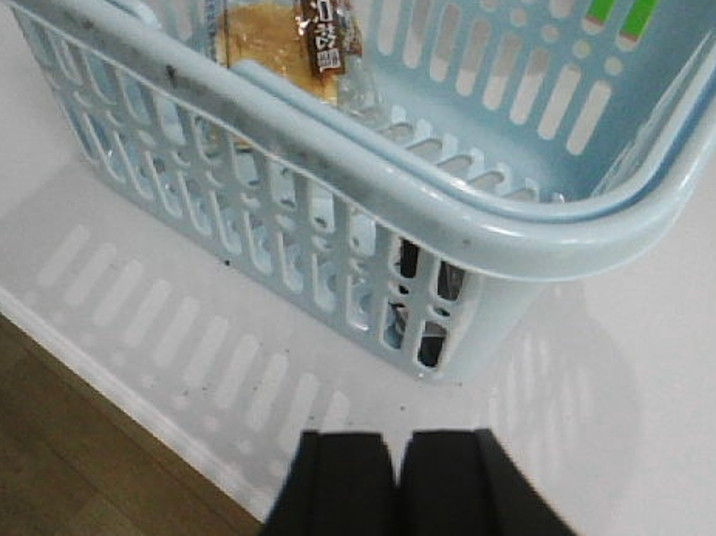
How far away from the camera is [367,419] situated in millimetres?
378

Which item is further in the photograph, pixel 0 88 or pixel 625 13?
pixel 0 88

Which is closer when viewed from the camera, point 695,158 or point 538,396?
point 695,158

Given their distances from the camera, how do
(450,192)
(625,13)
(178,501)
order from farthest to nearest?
1. (178,501)
2. (625,13)
3. (450,192)

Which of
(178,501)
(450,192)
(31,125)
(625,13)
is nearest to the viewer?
(450,192)

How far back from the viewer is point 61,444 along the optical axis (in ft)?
3.81

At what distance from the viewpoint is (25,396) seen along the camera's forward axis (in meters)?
1.20

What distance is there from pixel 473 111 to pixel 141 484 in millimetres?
880

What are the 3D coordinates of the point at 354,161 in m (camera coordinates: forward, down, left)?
(0.226, -0.032, 0.001)

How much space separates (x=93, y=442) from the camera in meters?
1.17

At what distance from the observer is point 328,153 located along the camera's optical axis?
22.9 cm

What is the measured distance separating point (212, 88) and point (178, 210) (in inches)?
6.86

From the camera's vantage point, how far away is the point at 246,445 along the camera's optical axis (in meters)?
0.37

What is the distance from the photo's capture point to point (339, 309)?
1.208 ft

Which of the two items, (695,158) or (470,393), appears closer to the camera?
(695,158)

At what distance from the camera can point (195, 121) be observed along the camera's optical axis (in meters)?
0.31

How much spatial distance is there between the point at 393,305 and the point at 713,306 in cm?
20.6

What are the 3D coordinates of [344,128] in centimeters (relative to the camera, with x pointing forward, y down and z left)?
(23.2, -4.2, 0.4)

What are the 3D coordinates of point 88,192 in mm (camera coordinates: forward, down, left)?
(440, -43, 152)

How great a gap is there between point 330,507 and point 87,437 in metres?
1.17

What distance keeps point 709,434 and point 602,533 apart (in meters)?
0.08

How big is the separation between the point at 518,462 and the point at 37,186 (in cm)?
30.3

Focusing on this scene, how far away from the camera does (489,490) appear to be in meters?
0.10
